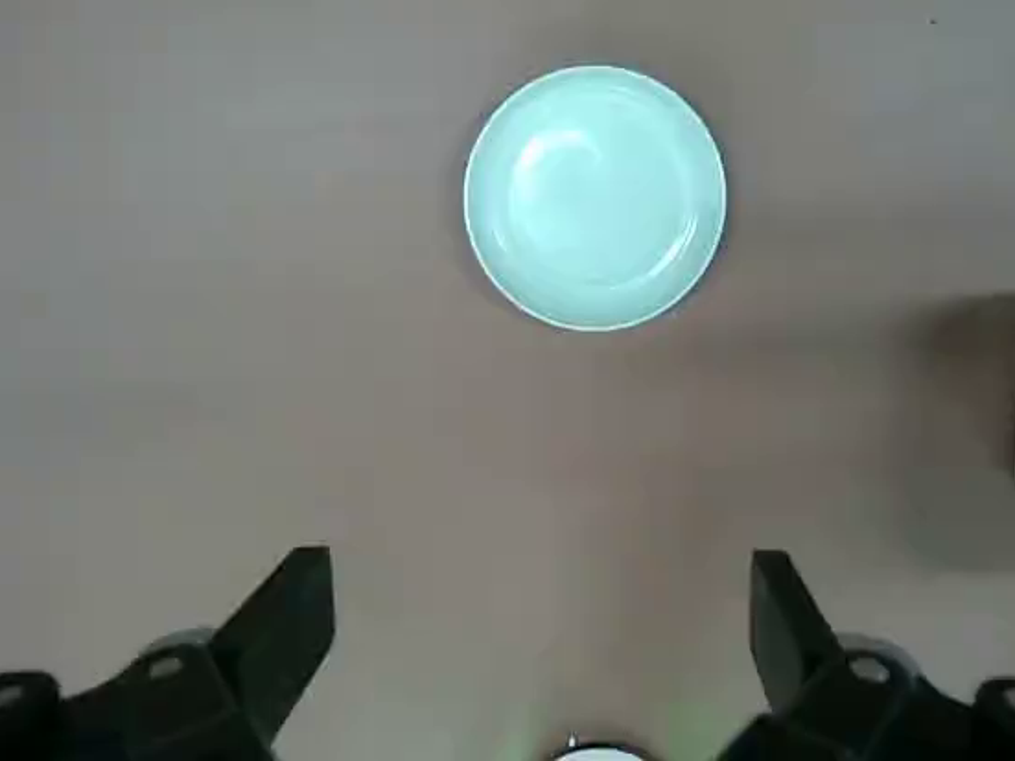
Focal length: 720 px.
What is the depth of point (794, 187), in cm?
56.5
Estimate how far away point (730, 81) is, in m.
0.55
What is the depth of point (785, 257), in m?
0.58
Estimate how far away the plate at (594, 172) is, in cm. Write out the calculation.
Real size ≈ 20.0 cm
Edges: (595, 67), (595, 330)
Apparent size = 330 - 67 = 263 px
Depth = focal length · real size / apparent size = 720 · 20.0 / 263 = 54.8 cm
